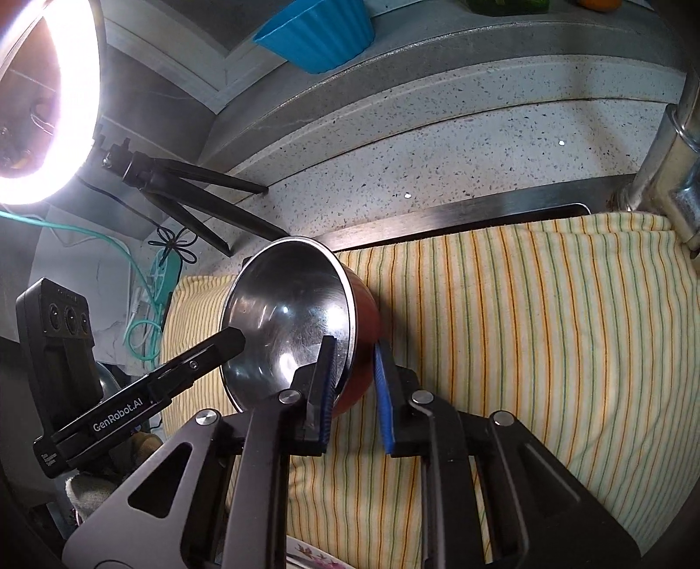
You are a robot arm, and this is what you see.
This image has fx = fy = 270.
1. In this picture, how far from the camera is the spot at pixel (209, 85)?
26.7 cm
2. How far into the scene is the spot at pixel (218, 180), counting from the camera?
25.4 cm
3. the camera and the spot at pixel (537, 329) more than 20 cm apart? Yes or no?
no
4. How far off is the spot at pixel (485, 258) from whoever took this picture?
14.2 cm
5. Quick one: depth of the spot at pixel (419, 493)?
11.8 cm
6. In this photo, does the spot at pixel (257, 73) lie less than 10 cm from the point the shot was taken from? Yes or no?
no
